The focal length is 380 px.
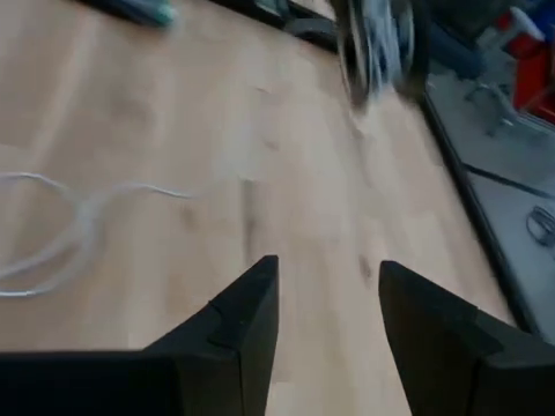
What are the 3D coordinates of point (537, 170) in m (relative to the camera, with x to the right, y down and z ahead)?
(2.055, -0.298, 2.845)

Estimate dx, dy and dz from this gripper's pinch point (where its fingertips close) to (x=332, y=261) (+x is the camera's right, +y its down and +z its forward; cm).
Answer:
(4.0, 3.6, 27.3)

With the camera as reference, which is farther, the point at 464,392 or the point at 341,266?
the point at 341,266

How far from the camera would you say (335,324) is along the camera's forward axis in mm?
342

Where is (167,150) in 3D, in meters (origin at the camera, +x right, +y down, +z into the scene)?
(-0.106, -0.055, 0.367)

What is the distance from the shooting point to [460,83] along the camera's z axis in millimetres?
3102

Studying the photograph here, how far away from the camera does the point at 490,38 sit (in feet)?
7.238

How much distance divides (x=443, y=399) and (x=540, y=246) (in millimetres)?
2700

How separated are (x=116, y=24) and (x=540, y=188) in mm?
3120

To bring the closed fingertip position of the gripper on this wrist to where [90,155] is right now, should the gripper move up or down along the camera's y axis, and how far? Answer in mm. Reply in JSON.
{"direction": "up", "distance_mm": 64}

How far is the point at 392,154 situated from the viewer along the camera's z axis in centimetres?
54.6

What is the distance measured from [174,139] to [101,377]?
364mm

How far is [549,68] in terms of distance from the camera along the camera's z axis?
8.287 feet

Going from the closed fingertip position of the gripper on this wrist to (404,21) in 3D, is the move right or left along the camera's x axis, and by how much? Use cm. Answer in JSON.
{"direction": "right", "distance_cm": 5.1}

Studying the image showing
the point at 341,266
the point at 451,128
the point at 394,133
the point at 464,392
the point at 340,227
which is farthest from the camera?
the point at 451,128

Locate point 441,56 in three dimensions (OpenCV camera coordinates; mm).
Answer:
(833, -774, 1861)

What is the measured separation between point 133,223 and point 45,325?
3.76 inches

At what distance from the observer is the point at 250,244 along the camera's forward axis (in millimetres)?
350

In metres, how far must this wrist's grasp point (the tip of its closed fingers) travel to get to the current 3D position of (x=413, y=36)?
0.153

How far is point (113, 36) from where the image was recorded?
0.423 metres

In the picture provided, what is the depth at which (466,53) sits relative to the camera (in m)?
1.885

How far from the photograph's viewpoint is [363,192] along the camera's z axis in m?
0.467

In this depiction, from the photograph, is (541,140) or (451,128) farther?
(541,140)

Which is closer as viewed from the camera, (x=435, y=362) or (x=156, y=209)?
(x=435, y=362)

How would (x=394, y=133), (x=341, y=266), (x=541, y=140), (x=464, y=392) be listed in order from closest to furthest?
1. (x=464, y=392)
2. (x=341, y=266)
3. (x=394, y=133)
4. (x=541, y=140)

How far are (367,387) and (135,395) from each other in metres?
0.328

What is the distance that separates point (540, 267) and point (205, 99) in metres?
2.372
